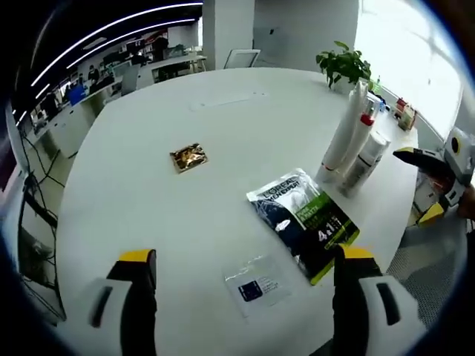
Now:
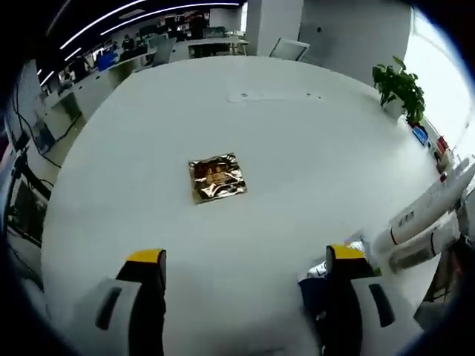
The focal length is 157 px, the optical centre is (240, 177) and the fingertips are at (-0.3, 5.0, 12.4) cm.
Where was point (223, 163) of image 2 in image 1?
[191, 149]
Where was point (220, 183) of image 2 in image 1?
[191, 159]
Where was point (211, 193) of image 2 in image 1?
[186, 166]
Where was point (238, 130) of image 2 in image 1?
[200, 128]
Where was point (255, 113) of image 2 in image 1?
[212, 115]
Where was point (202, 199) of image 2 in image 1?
[181, 170]
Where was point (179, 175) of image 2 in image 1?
[164, 161]
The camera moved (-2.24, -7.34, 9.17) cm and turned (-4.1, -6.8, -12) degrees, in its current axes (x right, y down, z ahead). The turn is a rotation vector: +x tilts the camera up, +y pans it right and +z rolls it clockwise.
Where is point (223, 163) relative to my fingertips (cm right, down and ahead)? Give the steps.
Same point in image 1: (191, 149)
Lens distortion: too large to triangulate
Estimated depth: about 20.7 cm
Right of the camera = (x - centre x) * depth / focal length = (223 - 240) * 20.7 / 157 = -2.2 cm
Down from the camera = (y - centre y) * depth / focal length = (163 - 177) * 20.7 / 157 = -1.8 cm
From the fingertips = (right, down, depth) - fingertips = (-2.2, -1.8, 20.7) - (-0.3, 5.0, 12.4) = (-1.9, -6.8, 8.3) cm
Is that point where the fingertips would close? no
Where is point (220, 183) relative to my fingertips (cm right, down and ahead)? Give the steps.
Same point in image 1: (191, 159)
Lens distortion: small
With the camera's turn undone = (191, 159) rotated by (4.1, 6.8, 12) degrees = (216, 140)
Shift in y = 140 - 183 = -43 px
Pixels from centre = 140 - 177 = -37 px
Depth = (focal length * move down - pixels from centre * move ahead) / shift = (157 * (-7.34) - (-37) * 9.17) / (-43) = (-1152.38 - (-339.29)) / (-43) = -813.09 / (-43) = 18.9 cm
Right of the camera = (x - centre x) * depth / focal length = (220 - 240) * 18.9 / 157 = -2.4 cm
Down from the camera = (y - centre y) * depth / focal length = (183 - 177) * 18.9 / 157 = 0.7 cm
From the fingertips = (right, down, depth) - fingertips = (-2.4, 0.7, 18.9) - (-0.3, 5.0, 12.4) = (-2.1, -4.3, 6.5) cm
Is that point where the fingertips would close? no
